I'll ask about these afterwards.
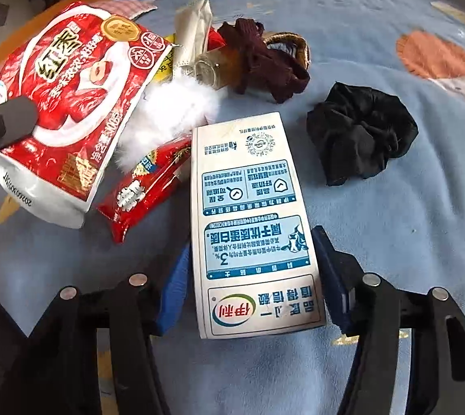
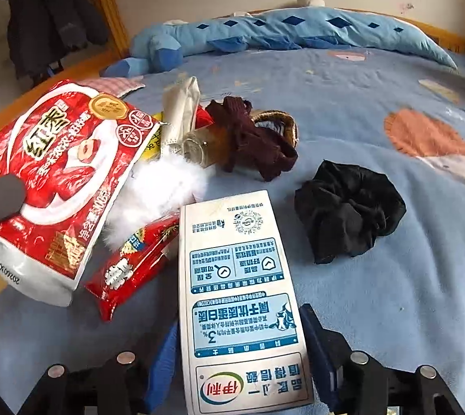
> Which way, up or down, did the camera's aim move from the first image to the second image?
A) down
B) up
B) up
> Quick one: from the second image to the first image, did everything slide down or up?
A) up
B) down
A) up
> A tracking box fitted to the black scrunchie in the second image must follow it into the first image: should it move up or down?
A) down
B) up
B) up
